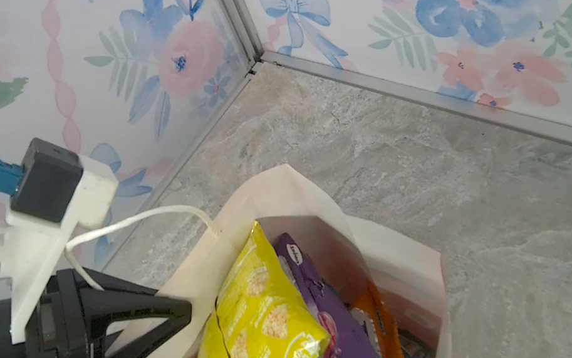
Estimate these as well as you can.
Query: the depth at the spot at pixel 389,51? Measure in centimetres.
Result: Its depth is about 63.5 centimetres.
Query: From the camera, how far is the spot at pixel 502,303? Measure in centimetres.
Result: 46.6 centimetres or so.
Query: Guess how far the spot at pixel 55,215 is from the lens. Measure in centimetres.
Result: 20.8 centimetres or so.
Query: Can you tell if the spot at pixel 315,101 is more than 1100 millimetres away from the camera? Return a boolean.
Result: False
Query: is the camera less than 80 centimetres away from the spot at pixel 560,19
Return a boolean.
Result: True
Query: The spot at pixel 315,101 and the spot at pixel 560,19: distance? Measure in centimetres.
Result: 32.7 centimetres
